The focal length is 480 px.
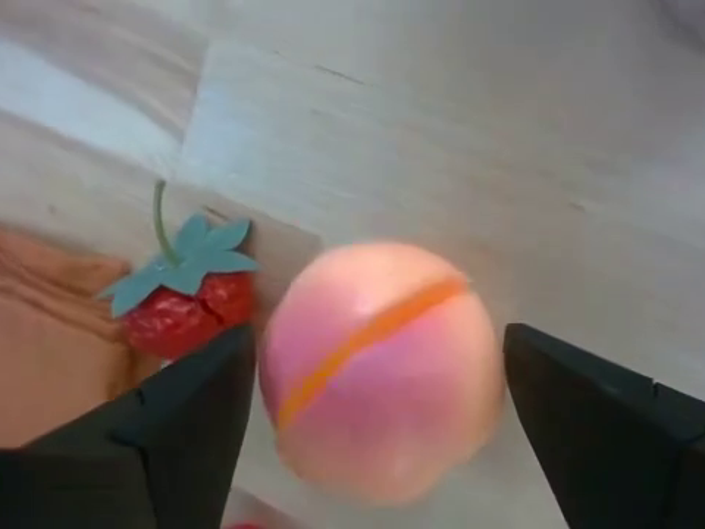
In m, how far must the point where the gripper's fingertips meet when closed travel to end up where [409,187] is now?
0.04

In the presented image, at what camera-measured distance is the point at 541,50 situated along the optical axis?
10.8 centimetres

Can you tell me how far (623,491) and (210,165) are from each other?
12.2cm

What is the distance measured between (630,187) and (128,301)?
0.13 m

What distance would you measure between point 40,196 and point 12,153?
0.060 feet

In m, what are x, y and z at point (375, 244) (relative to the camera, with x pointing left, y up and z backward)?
(-0.006, 0.005, -0.118)

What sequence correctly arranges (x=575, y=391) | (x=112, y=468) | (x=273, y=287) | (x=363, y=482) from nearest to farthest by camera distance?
(x=112, y=468) → (x=575, y=391) → (x=363, y=482) → (x=273, y=287)

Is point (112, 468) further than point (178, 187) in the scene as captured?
No

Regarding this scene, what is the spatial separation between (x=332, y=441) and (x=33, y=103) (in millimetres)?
145

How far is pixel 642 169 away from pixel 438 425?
0.235 feet

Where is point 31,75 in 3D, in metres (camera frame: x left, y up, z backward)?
(0.104, 0.061, -0.153)

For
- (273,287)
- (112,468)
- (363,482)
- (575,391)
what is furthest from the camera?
(273,287)

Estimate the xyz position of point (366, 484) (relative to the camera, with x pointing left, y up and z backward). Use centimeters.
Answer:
(-0.3, -4.8, -10.4)

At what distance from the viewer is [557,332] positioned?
0.381ft

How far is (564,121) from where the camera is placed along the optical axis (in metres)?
0.11

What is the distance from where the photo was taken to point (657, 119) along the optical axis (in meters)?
0.10

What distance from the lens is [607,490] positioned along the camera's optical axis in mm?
74

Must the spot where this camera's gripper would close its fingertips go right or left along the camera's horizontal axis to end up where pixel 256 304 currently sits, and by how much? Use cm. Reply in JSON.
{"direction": "left", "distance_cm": 3.8}

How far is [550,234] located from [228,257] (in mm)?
83

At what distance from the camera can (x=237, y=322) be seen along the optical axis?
0.421ft

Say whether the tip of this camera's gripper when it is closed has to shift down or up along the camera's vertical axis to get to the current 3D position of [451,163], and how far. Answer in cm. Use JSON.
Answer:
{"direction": "up", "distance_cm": 4.3}

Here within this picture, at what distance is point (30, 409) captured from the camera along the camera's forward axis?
154mm

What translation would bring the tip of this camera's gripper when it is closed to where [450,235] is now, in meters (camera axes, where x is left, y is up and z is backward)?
(-0.015, 0.025, -0.011)

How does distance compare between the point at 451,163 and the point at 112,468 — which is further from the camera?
the point at 451,163

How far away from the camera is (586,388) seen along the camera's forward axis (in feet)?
0.26

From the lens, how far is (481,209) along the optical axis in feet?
0.38
